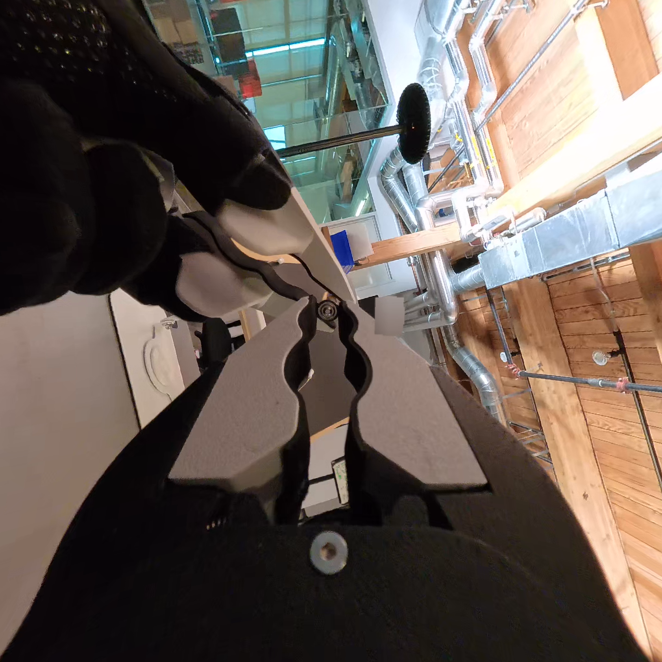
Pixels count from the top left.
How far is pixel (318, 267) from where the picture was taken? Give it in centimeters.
15.8

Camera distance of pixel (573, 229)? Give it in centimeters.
184.9

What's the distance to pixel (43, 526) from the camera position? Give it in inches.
9.2

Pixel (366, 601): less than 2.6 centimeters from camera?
nope

